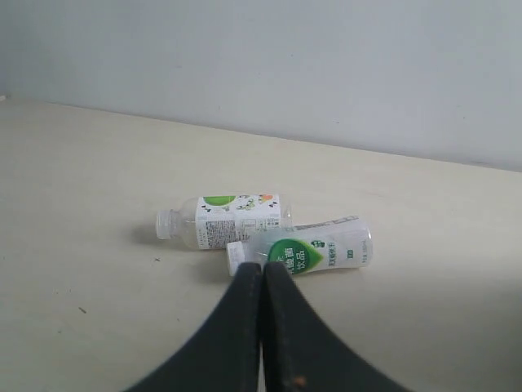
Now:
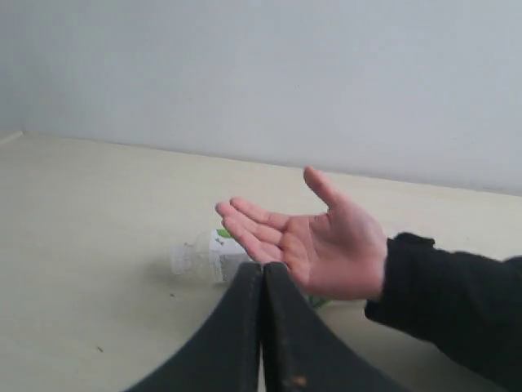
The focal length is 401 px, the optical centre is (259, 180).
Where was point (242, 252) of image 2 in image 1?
[229, 219]
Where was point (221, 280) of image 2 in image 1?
[207, 246]
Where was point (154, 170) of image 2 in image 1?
[141, 136]
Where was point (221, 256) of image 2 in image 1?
[207, 223]
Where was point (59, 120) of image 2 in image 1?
[43, 82]
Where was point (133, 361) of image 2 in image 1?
[117, 322]
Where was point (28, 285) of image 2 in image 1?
[11, 247]
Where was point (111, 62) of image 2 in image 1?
[97, 22]
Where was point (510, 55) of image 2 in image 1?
[506, 28]
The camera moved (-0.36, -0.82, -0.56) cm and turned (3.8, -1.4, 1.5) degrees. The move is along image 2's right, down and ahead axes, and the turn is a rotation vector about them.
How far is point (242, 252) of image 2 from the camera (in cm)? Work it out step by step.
Same point in image 1: (229, 219)
Lens distortion: small
With the camera's turn undone = (229, 219) rotated by (-3.8, 1.4, -1.5) degrees = (240, 247)
Disparity in y = 247 − 252 = -5 px, too small to triangulate
Depth by eye ≈ 52.7 cm
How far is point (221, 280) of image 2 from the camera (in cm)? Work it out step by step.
Same point in image 1: (207, 246)
Lens distortion: small
With the camera's turn undone = (207, 246) rotated by (-3.8, 1.4, -1.5) degrees = (218, 275)
Disparity in y = 275 − 280 = -5 px, too small to triangulate
Depth by eye ≈ 55.0 cm
